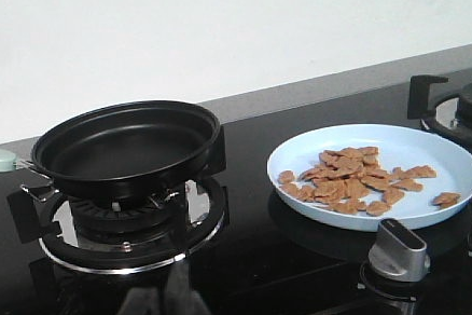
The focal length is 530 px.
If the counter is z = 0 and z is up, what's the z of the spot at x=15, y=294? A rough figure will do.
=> ~0 cm
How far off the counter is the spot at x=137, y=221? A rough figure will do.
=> ~3 cm
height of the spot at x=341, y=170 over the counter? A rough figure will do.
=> ~2 cm
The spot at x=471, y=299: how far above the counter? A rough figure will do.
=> ~0 cm
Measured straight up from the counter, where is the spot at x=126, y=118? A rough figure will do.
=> ~8 cm
